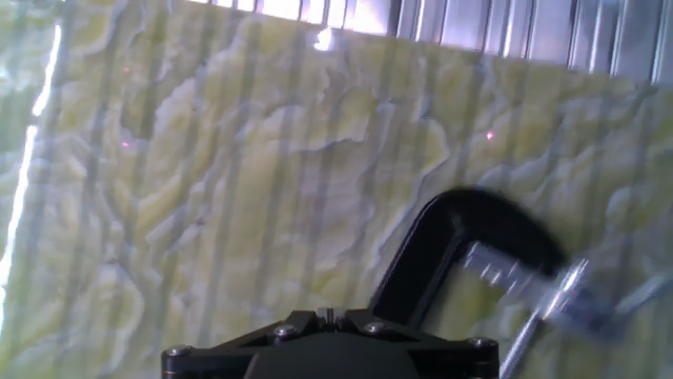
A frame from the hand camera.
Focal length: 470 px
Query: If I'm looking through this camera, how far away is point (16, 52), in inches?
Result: Looks like 15.7 inches.
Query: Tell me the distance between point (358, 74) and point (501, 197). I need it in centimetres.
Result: Best guess: 16.0 centimetres.
